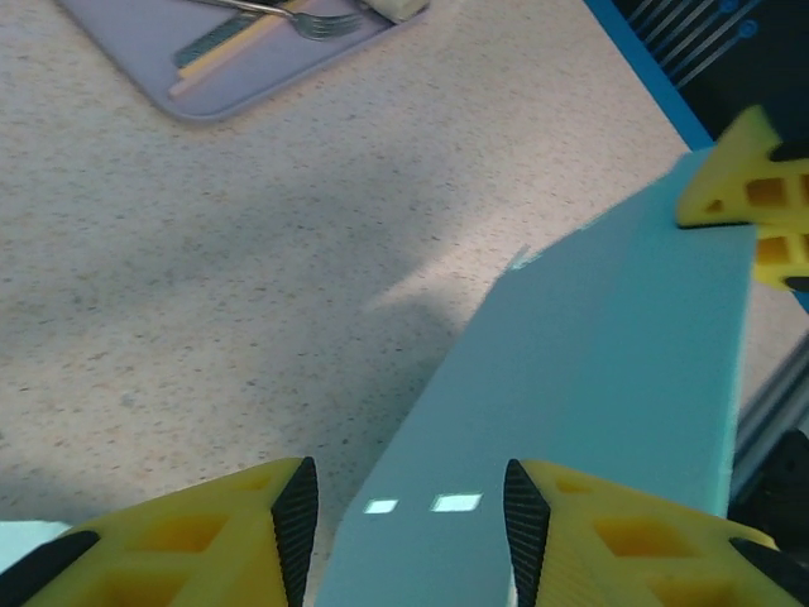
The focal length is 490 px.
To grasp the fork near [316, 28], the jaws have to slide left.
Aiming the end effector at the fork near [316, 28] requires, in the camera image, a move up.
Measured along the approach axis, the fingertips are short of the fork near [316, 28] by 43.1 centimeters.
